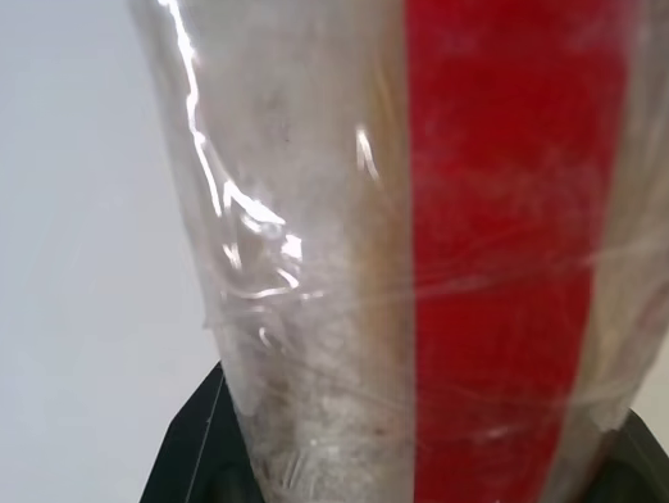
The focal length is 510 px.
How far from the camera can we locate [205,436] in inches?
2.67

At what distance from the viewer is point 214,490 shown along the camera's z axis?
0.206 ft

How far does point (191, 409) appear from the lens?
0.238 ft

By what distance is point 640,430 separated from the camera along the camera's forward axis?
0.068 meters

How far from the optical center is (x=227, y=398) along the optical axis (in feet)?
0.233

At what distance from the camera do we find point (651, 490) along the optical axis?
0.206 ft

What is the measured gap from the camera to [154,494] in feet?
0.205
